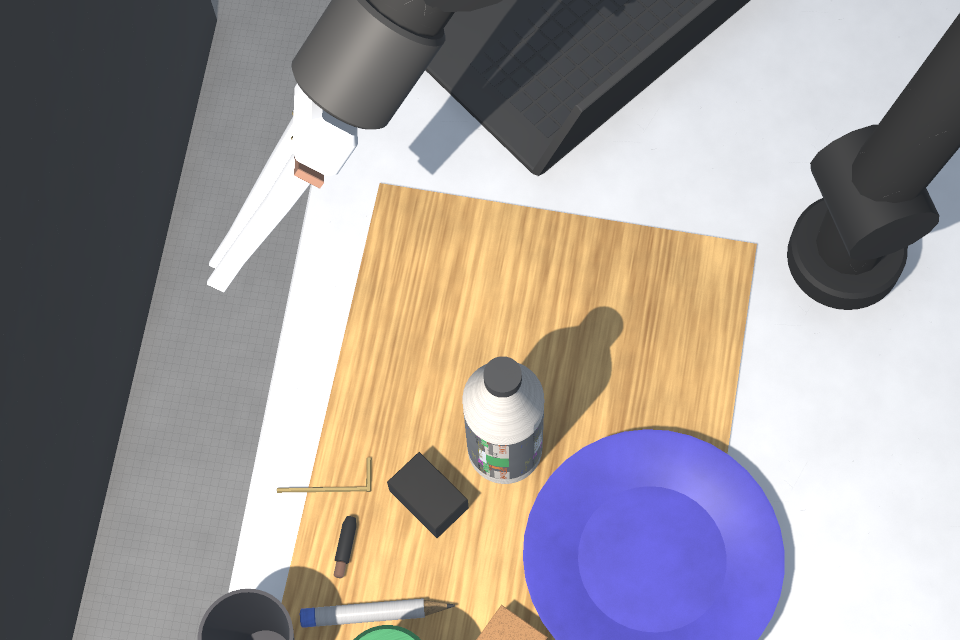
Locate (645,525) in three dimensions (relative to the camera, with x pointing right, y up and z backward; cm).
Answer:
(14.5, -18.0, -143.6)

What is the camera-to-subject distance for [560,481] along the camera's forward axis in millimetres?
1439

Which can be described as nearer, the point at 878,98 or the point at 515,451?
the point at 515,451

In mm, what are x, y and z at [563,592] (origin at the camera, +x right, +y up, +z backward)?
(72, -234, -1409)

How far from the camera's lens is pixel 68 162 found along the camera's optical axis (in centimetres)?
189.7

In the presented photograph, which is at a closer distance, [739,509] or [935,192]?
[739,509]

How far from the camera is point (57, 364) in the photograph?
6.393ft

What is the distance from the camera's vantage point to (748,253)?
60.29 inches

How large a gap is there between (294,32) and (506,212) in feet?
3.356

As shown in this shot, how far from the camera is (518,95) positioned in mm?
1586

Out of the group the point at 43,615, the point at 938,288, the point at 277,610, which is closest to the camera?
the point at 277,610

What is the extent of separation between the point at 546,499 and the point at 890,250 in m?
0.367

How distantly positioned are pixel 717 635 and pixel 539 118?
0.517m

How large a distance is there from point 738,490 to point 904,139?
0.345 metres

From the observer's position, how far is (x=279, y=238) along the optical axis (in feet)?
7.704

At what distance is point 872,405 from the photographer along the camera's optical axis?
147.7cm

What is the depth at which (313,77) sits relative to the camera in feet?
3.354
